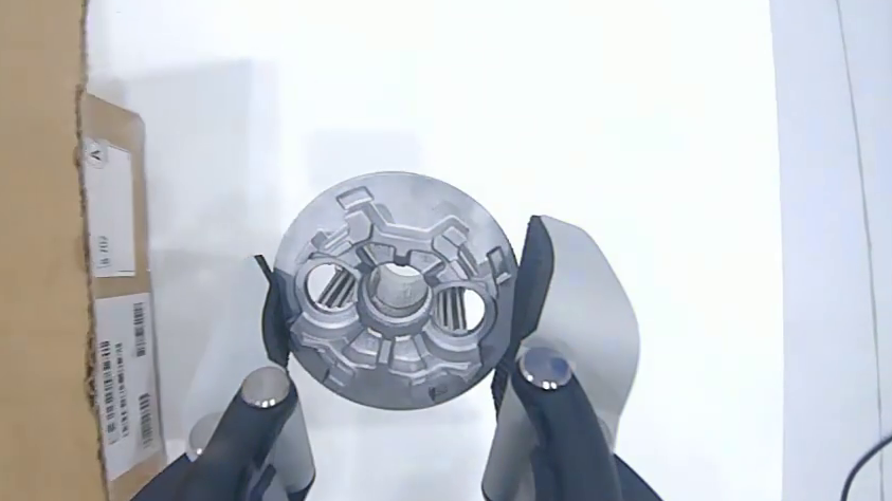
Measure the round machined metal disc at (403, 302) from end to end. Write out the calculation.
Real size ≈ 5.4 cm
Edge pixels: (377, 173), (424, 405)
Apparent size = √((424 - 377)² + (405 - 173)²) = 237 px
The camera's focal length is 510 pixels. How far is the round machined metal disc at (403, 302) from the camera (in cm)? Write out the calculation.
Distance = focal length × real size / apparent size = 510 × 5.4 / 237 = 11.6 cm
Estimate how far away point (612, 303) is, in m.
0.10
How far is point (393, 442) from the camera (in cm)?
31.3
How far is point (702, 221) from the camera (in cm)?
29.6
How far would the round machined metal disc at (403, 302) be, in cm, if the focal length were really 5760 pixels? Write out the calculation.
Distance = focal length × real size / apparent size = 5760 × 5.4 / 237 = 131.2 cm
